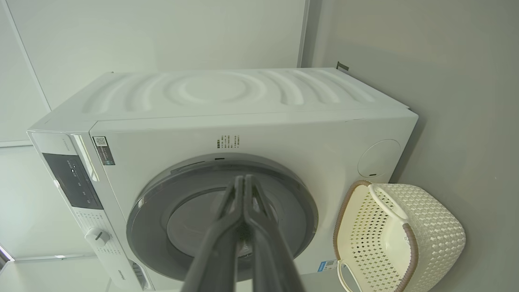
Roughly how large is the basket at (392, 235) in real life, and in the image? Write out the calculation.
Actual size ≈ 30.4 cm
Opposite edges: (342, 286), (432, 196)
Apparent size = √((432 − 342)² + (286 − 196)²) = 127 px
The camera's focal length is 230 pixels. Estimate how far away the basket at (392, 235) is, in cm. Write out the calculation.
Depth = focal length × actual size ÷ apparent size = 230 × 30.4 ÷ 127 = 55.1 cm
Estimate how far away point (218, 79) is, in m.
0.648
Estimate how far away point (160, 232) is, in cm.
52.9
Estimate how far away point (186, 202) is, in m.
0.496
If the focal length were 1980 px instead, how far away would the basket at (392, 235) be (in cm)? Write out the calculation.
Depth = focal length × actual size ÷ apparent size = 1980 × 30.4 ÷ 127 = 474.0 cm
